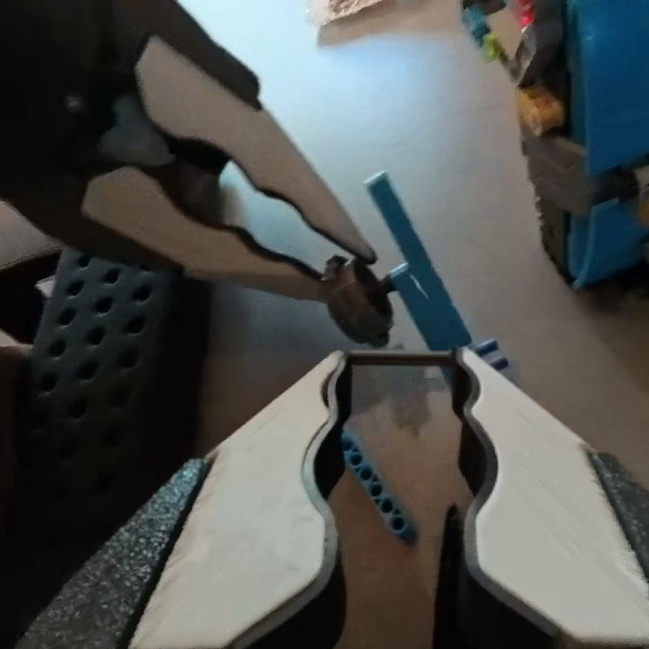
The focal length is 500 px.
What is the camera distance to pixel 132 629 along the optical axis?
64 mm

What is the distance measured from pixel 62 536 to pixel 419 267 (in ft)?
0.59

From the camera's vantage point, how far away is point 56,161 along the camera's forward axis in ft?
0.68

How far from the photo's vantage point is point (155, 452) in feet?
0.73

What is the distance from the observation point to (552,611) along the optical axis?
0.06 meters

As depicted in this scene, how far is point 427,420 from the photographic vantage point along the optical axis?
0.639 ft

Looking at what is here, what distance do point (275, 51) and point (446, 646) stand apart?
18.01 inches

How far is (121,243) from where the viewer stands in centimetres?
21.0

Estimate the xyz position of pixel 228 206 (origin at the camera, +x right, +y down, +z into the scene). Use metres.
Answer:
(-0.055, -0.070, 0.346)

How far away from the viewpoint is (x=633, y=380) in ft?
0.55

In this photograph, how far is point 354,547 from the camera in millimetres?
175

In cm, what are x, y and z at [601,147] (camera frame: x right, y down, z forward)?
(7.7, -4.7, 13.4)

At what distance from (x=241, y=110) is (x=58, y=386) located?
163mm

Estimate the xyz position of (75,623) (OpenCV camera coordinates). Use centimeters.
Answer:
(-3.2, 4.0, 6.6)

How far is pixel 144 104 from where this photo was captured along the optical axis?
19.9 centimetres
